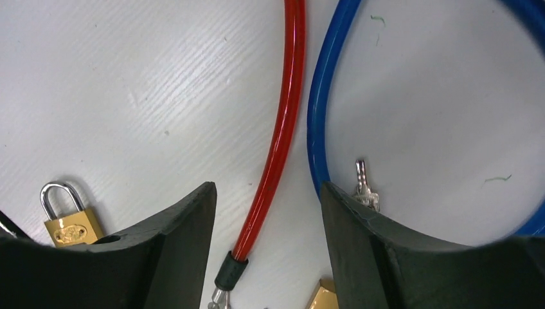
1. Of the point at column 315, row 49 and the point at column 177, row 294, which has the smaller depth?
The point at column 177, row 294.
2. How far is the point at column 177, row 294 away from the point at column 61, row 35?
19.6 centimetres.
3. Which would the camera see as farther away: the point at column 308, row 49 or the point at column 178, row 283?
The point at column 308, row 49.
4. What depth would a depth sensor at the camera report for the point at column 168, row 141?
19.9 centimetres.
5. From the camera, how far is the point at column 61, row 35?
18.7 centimetres.
